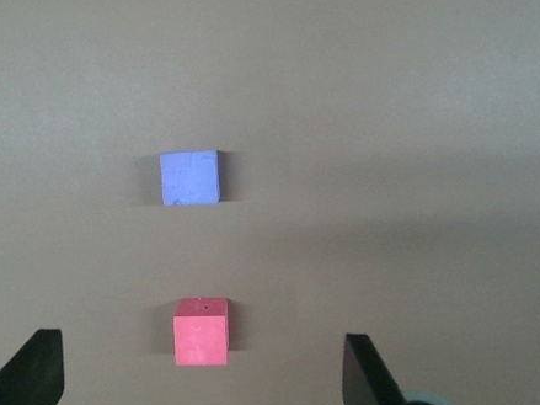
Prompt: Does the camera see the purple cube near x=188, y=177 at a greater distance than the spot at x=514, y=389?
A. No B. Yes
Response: A. No

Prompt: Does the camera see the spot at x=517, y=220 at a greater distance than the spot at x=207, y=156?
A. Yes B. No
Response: A. Yes

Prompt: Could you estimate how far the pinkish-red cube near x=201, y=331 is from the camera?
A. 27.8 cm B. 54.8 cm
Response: B. 54.8 cm

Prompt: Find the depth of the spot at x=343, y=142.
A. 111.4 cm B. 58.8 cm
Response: B. 58.8 cm

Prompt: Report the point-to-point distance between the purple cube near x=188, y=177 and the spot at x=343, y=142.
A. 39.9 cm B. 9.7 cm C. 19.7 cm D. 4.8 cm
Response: C. 19.7 cm

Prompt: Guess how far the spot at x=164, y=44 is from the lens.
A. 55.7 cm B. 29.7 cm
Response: A. 55.7 cm

